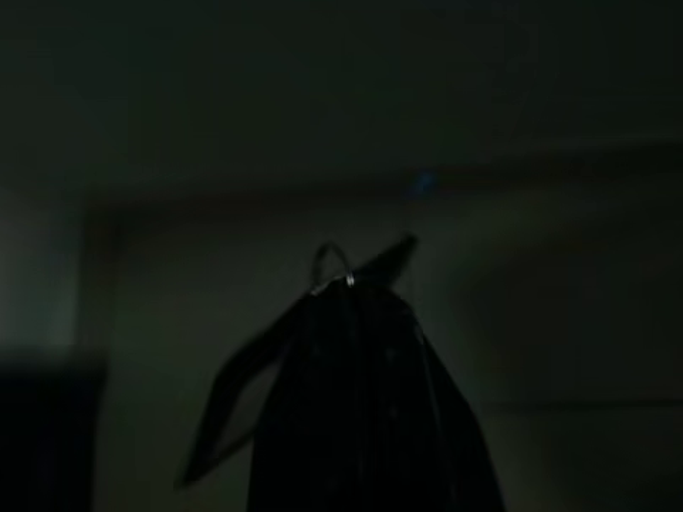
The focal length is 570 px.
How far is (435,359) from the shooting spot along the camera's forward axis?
0.272 ft

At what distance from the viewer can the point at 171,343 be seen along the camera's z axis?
0.733 m

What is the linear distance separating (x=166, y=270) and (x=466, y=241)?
1.307 ft

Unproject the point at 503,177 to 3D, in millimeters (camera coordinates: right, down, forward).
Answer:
(213, -104, 762)

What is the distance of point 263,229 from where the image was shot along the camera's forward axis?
2.485ft

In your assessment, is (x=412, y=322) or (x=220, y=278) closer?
(x=412, y=322)

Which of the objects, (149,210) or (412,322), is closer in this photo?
(412,322)

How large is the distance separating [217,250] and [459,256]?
31.8 cm

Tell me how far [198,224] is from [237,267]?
8.2 cm

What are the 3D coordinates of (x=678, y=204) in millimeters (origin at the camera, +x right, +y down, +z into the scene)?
(455, -70, 791)

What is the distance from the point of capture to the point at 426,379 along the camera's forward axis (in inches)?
3.05

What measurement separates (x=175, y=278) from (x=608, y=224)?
0.583 metres

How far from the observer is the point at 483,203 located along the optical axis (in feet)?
2.528

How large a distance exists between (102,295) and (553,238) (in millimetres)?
603

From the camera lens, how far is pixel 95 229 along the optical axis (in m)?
0.742

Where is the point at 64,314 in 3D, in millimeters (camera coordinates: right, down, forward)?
(-340, 71, 684)

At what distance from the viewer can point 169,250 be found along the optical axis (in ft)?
2.488

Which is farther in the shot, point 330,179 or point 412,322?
point 330,179

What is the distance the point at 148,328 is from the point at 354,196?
1.052 ft

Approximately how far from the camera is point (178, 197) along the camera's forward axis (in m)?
0.748

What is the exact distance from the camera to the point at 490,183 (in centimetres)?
76.5
